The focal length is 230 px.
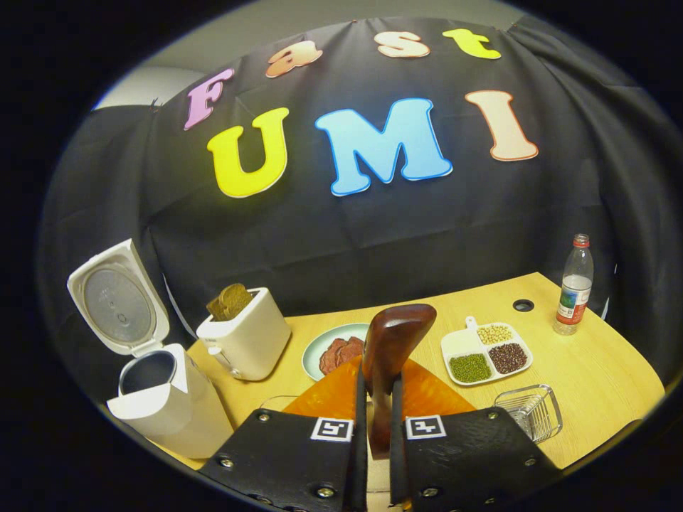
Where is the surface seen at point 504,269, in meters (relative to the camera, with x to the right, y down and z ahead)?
(0.513, 0.046, 0.592)

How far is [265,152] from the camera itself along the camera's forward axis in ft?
2.08

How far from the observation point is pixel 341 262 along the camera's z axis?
68.9cm

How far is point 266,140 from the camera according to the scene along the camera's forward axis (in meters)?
0.62

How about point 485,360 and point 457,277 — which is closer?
point 485,360

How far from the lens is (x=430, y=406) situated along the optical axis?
73mm

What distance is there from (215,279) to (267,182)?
1.464 ft

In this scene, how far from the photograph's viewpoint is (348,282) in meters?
0.70

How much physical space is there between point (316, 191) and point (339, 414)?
641 millimetres

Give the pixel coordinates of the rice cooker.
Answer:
[158,398]

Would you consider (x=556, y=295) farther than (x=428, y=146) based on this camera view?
No

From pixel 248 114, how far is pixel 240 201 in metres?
0.36

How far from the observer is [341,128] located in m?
0.58

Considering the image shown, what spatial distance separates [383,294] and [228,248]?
0.56 meters

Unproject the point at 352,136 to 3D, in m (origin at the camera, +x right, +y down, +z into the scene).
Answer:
(0.019, -0.388, 0.578)

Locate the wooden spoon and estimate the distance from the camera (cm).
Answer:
(393, 348), 9.0 cm

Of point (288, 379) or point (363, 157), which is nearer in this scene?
point (288, 379)

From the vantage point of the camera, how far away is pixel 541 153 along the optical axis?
0.45m

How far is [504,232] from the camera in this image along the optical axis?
0.56m
